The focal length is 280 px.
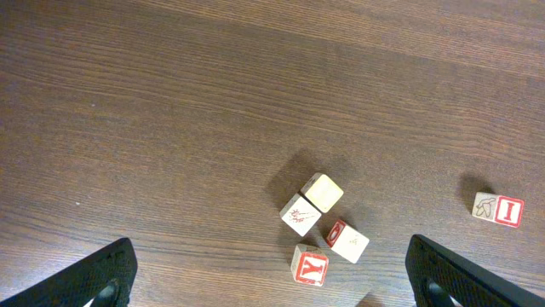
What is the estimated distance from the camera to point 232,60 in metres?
0.311

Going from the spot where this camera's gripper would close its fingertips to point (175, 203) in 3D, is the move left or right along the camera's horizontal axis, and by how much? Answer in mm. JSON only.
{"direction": "left", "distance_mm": 107}

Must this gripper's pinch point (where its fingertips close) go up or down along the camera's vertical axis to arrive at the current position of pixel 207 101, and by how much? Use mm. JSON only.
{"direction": "up", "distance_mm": 93}

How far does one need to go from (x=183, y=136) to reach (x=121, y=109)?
7.4 centimetres

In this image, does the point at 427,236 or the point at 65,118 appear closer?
the point at 65,118

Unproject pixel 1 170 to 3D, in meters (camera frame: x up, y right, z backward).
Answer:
(-0.017, -0.291, -0.293)

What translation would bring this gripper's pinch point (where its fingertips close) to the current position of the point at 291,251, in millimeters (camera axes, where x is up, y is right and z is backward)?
(-76, 21, -218)

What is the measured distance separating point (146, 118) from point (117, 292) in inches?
9.94

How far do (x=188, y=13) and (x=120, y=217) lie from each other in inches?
9.41

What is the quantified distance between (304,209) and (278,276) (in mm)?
90

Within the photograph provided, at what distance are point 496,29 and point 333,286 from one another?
36.7cm

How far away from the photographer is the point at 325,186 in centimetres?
28.5

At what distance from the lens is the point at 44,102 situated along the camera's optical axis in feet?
0.973

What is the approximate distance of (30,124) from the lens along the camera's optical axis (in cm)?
29.5

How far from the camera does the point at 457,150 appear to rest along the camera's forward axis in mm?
329

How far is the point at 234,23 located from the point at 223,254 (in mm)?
260

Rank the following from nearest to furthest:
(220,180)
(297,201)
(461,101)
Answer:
1. (297,201)
2. (220,180)
3. (461,101)

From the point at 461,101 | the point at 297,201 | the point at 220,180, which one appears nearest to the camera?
the point at 297,201

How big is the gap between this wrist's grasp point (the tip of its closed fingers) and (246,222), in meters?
0.221

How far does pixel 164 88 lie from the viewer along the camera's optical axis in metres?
0.306

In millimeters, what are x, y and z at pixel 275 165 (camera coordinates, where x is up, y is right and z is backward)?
(-13, 2, -313)

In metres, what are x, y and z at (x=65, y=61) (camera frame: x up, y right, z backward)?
(0.101, -0.227, -0.299)

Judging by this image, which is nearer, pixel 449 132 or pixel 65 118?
pixel 65 118

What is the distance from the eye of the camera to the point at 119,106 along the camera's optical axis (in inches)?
11.89

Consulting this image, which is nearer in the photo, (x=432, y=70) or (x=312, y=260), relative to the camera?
(x=312, y=260)

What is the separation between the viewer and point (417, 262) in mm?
87

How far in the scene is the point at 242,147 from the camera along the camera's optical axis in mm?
311
